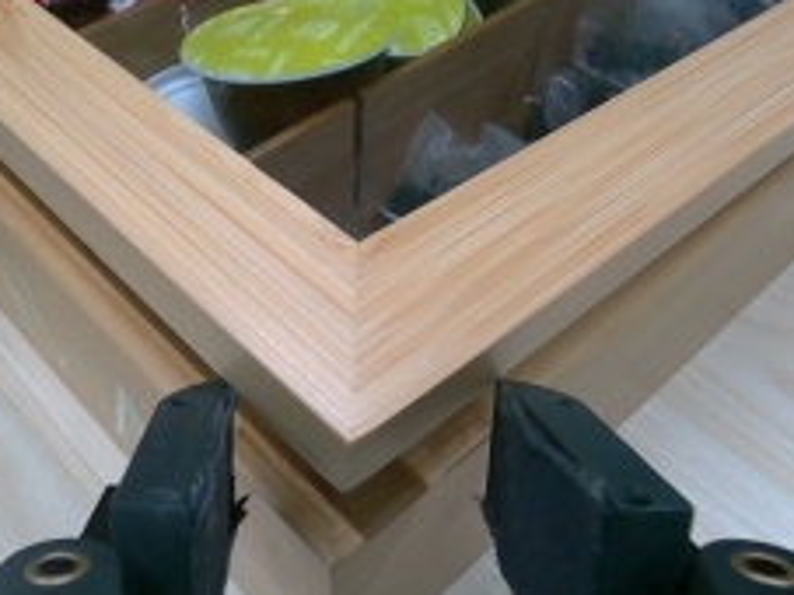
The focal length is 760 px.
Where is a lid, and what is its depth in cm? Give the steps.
Location: (285, 40)
Edge pixels: (187, 40), (393, 40)
Span in the image = 393 − 187 = 206 px
Physical span ≈ 4.9 cm
Depth = focal length × physical span / span in the image = 760 × 4.9 / 206 = 18.1 cm
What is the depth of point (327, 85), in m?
0.170
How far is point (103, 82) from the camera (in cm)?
13.8
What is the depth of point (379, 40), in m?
0.173
